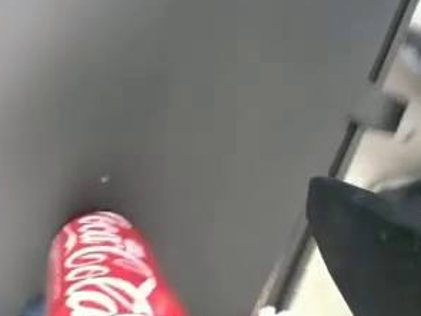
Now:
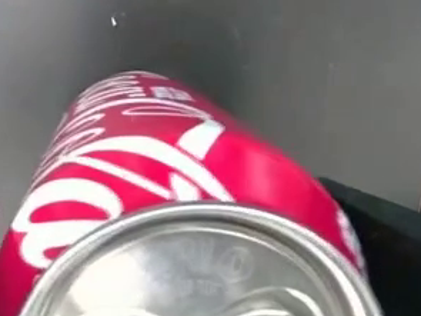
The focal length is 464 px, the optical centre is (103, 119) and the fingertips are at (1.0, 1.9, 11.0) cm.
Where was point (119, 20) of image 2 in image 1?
[104, 180]
